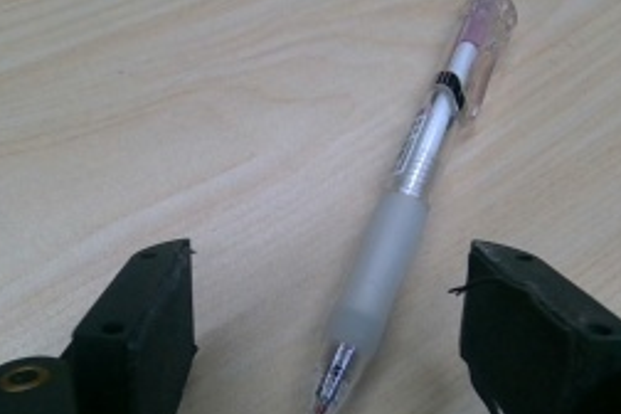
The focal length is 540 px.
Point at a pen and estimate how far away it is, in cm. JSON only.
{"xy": [361, 314], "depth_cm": 11.0}
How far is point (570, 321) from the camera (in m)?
0.069
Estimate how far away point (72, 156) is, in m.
0.136
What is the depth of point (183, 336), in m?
0.090
